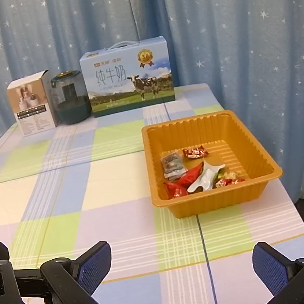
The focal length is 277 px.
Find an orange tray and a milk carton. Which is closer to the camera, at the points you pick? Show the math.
Orange tray: pixel (263, 152), depth ~ 48.9 cm
Milk carton: pixel (128, 77), depth ~ 81.6 cm
Depths: 48.9 < 81.6
Closer: orange tray
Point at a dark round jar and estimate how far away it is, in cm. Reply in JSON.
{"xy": [69, 97], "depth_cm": 82.0}
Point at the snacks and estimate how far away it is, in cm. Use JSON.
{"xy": [195, 172], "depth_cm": 52.7}
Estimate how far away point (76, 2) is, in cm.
88.1
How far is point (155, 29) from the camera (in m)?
0.960
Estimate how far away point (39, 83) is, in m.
0.769
